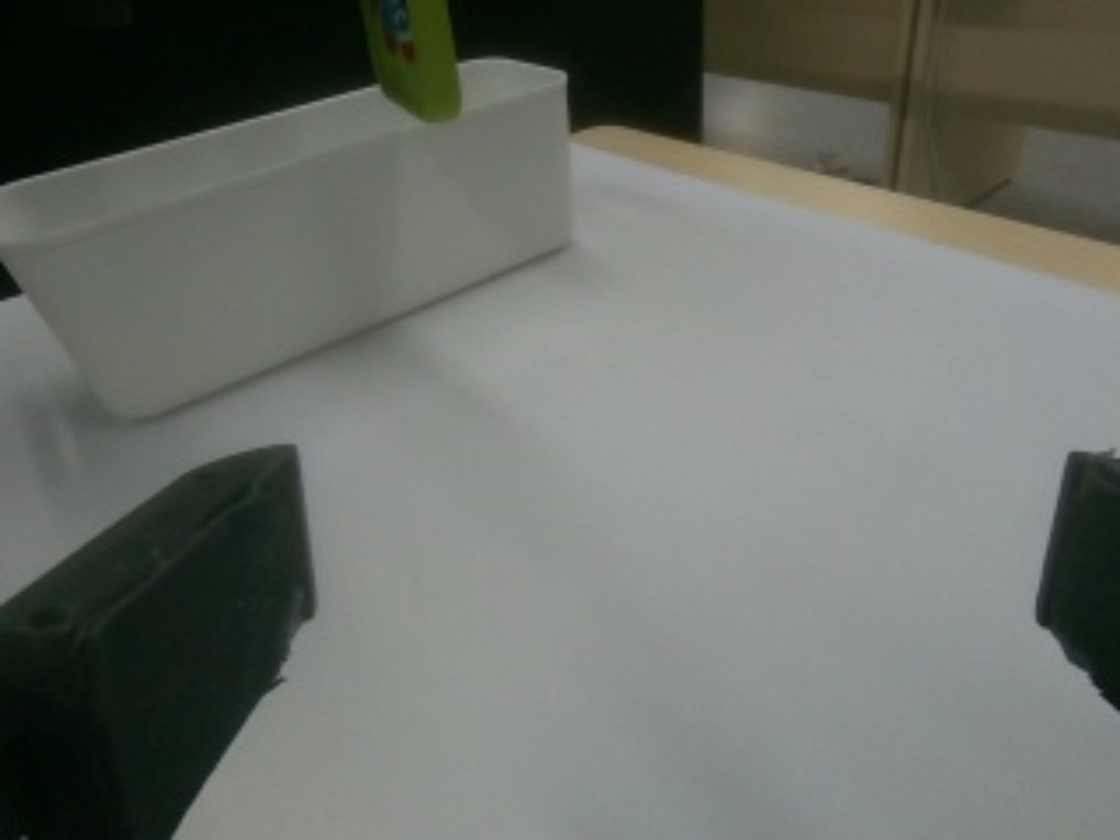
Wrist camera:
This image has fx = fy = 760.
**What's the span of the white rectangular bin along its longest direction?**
About 253 millimeters

